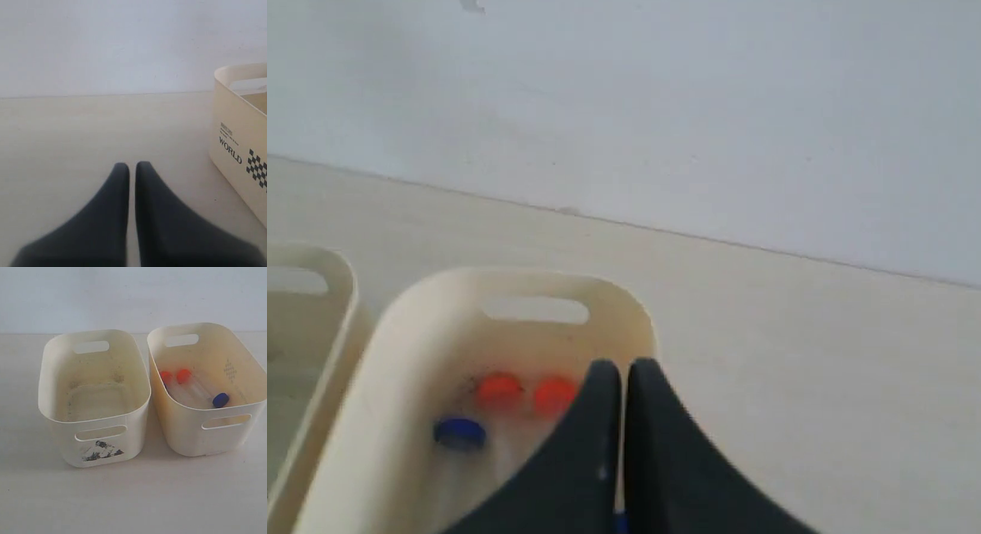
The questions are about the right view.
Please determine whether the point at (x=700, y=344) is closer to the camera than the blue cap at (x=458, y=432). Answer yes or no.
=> no
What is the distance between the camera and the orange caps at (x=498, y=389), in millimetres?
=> 487
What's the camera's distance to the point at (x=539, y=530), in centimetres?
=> 6
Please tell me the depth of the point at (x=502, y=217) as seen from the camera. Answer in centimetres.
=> 65
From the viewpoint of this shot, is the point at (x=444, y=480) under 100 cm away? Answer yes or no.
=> yes
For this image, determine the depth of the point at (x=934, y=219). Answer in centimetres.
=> 54
